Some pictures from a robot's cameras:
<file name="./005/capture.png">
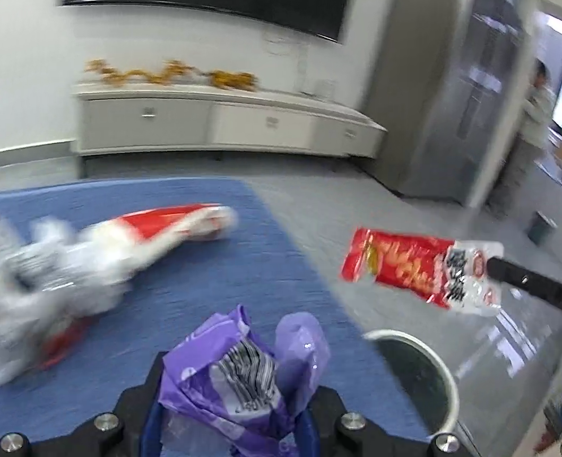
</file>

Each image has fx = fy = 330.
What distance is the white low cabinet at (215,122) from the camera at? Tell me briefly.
Its depth is about 151 centimetres.

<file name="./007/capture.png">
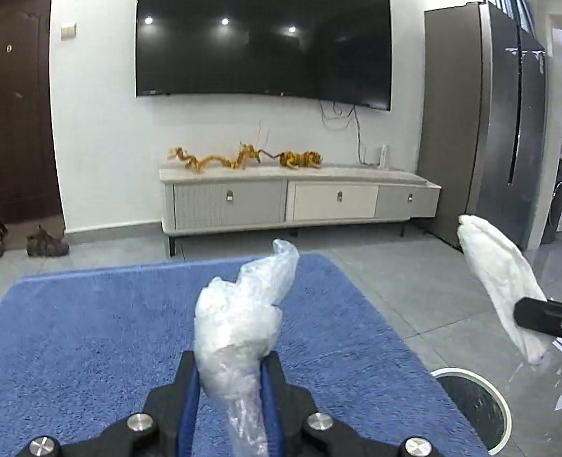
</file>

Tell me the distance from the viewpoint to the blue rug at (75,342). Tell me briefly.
Looks like 34 centimetres.

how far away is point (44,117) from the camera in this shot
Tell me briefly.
Roughly 182 centimetres from the viewpoint.

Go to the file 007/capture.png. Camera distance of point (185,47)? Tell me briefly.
That's 147 centimetres.

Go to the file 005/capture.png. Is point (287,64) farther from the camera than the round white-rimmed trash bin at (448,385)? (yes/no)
yes

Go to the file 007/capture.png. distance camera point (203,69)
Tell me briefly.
Point (203,69) sits about 155 centimetres away.

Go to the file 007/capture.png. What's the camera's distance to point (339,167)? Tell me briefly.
Roughly 207 centimetres.

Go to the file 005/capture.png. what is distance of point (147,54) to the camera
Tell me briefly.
138 centimetres from the camera.

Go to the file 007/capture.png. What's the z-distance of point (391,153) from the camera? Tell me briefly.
Maybe 224 centimetres.

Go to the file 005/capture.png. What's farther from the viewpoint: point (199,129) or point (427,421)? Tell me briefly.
Farther: point (199,129)

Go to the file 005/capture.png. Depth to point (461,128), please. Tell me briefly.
199 centimetres.

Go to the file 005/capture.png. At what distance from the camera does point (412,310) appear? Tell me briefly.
About 113 centimetres.

